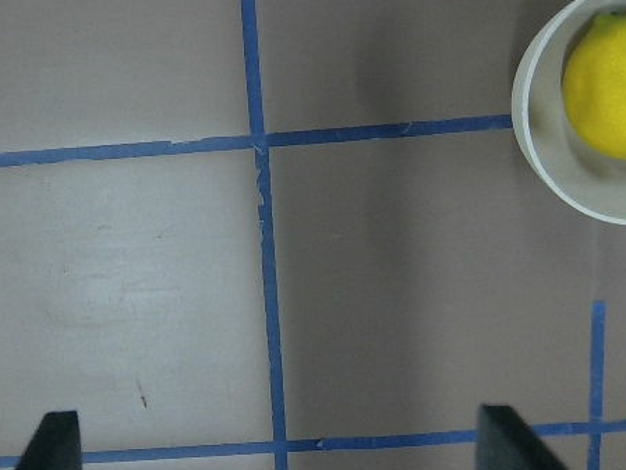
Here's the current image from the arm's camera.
**Question:** Am I, at my fingertips, closer than 50 centimeters to the bowl at (x=555, y=187)? (yes/no)
**Answer:** Yes

